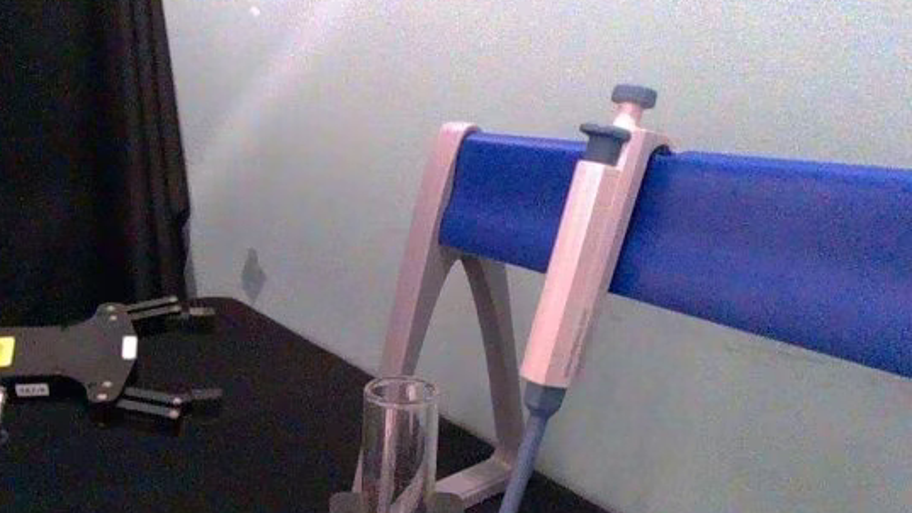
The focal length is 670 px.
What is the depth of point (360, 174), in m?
0.660
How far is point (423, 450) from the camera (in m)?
0.141
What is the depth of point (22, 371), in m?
0.390
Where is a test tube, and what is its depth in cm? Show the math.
Location: (399, 454)
Endpoints: (362, 512), (432, 512)
Span in the image = 432 - 362 = 70 px
True span: about 1.5 cm
Distance = focal length * true span / span in the image = 670 * 1.5 / 70 = 14.4 cm
